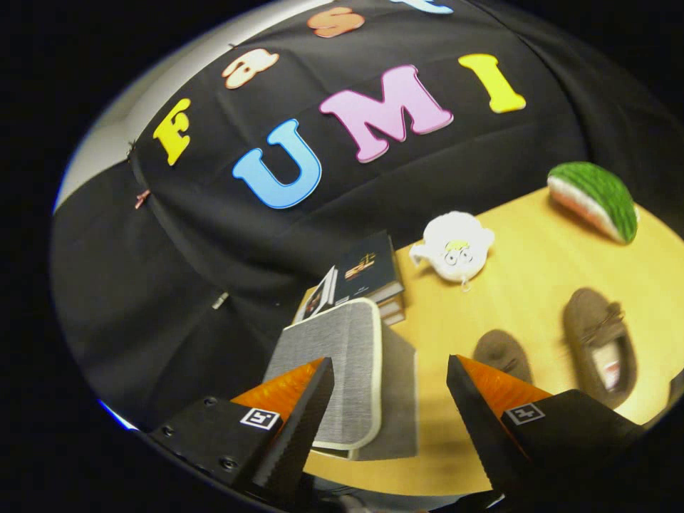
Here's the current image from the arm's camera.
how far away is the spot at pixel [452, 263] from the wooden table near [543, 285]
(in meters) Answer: 0.203 m
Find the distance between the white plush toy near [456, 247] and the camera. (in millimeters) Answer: 449 mm
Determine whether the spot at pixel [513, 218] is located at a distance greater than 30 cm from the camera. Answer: yes
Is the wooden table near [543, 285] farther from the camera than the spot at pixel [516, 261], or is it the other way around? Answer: the spot at pixel [516, 261]
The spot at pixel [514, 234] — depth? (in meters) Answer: 0.480 m
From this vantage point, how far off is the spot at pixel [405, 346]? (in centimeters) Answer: 37.1 cm
